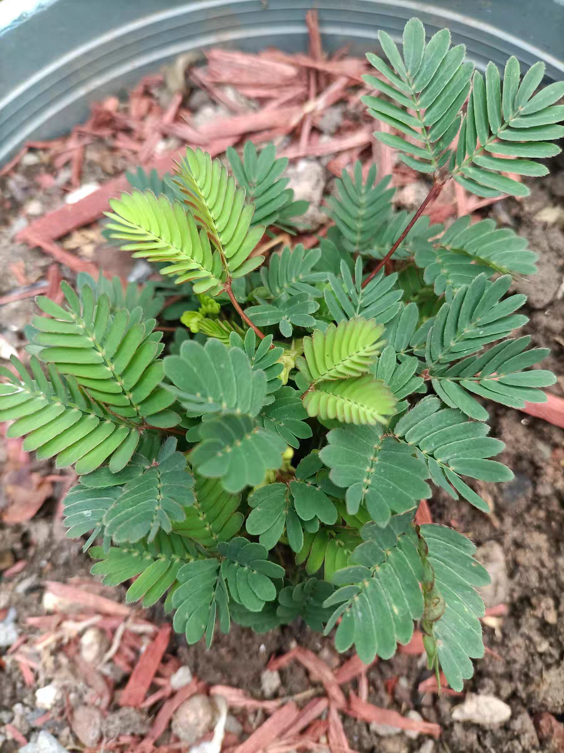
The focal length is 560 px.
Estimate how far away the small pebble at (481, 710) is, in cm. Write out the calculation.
Endpoints: (454, 707), (509, 719)
Actual size ≈ 2.0 cm
Size in the image = √((509 − 454)² + (719 − 707)²) = 56 px
Depth = focal length × actual size / size in the image = 560 × 2.0 / 56 = 20.0 cm
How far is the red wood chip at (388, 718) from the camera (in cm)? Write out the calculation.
Endpoints: (348, 703), (438, 736)
Actual size ≈ 3.4 cm
Size in the image = √((438 − 348)² + (736 − 703)²) = 96 px
Depth = focal length × actual size / size in the image = 560 × 3.4 / 96 = 19.8 cm
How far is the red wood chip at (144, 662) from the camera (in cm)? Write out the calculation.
Endpoints: (169, 624), (127, 707)
Actual size ≈ 3.5 cm
Size in the image = √((169 − 127)² + (707 − 624)²) = 93 px
Depth = focal length × actual size / size in the image = 560 × 3.5 / 93 = 21.1 cm
